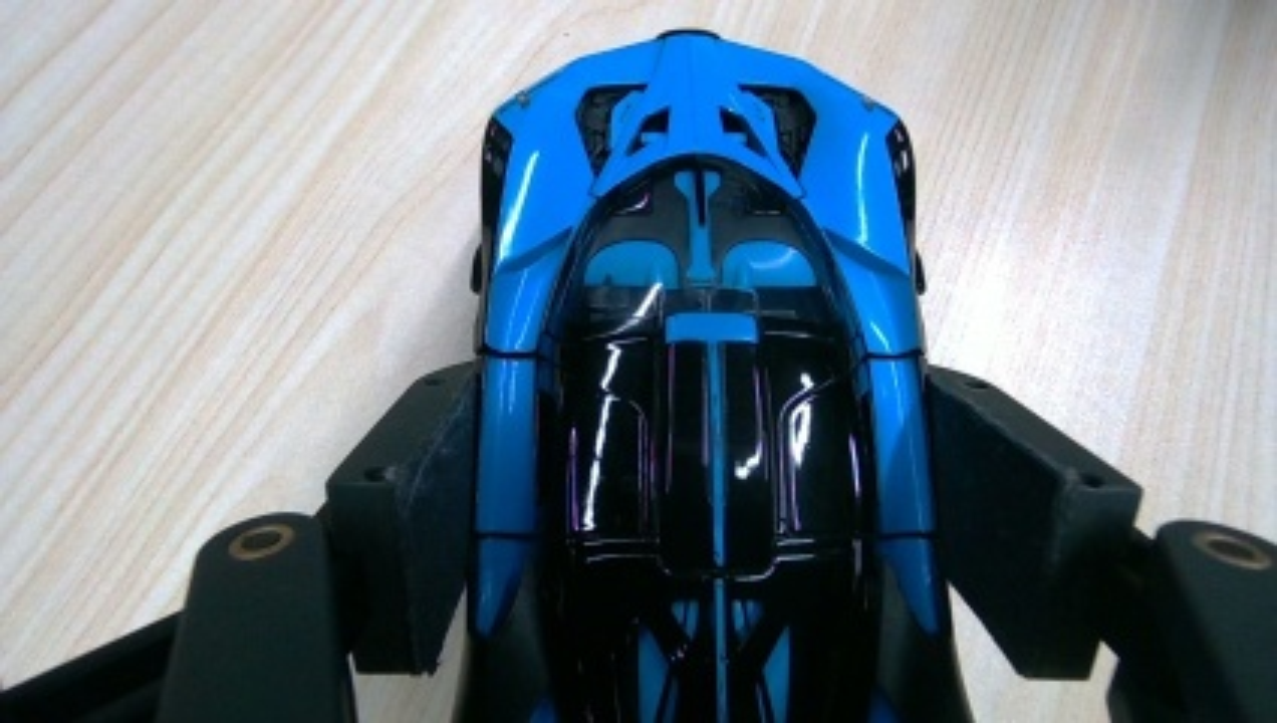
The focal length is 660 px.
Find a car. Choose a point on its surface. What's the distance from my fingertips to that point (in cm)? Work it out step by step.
Where the fingertips would meet: at (694, 405), depth ≈ 11.4 cm
Car: at (706, 519), depth ≈ 7.5 cm
Forward = object depth - fingertip depth = 7.5 - 11.4 = -3.9 cm
Right of the fingertips ≈ -0.2 cm
Down from the fingertips ≈ 1.1 cm
Distance = √(forward² + right² + down²) = √((-3.9)² + (-0.2)² + 1.1²) = 4.1 cm
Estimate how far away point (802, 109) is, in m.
0.094
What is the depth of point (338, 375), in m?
0.137
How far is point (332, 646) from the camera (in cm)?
5.1
